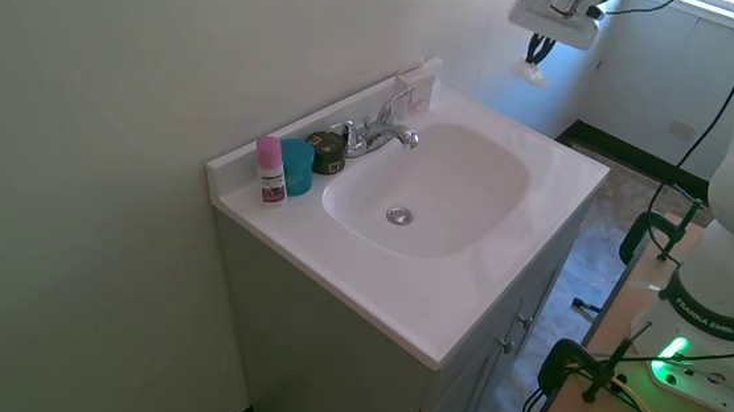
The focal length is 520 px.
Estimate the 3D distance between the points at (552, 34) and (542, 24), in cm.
3.3
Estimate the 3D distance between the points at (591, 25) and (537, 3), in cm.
12.6
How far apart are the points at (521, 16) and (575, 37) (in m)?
0.13
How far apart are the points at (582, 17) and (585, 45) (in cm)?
7.0
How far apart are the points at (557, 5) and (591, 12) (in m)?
0.07
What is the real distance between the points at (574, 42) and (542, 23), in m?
0.09
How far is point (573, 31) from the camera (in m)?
1.13
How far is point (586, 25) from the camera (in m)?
1.12
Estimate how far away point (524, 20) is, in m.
1.13
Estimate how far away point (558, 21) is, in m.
1.12
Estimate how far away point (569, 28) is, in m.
1.13
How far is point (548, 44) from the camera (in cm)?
116.6
